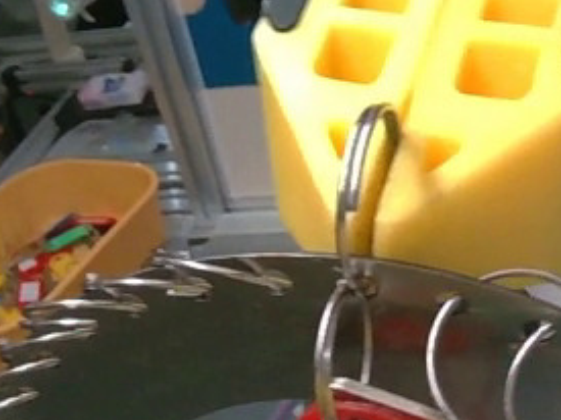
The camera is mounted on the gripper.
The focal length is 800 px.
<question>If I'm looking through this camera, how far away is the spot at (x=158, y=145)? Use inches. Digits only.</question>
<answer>38.0</answer>
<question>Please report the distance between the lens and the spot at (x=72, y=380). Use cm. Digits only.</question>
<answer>11.5</answer>
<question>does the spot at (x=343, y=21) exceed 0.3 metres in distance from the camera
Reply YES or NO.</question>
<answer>NO</answer>
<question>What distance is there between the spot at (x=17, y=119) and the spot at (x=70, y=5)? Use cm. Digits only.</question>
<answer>18.5</answer>
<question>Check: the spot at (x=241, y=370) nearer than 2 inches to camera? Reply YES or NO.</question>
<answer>NO</answer>
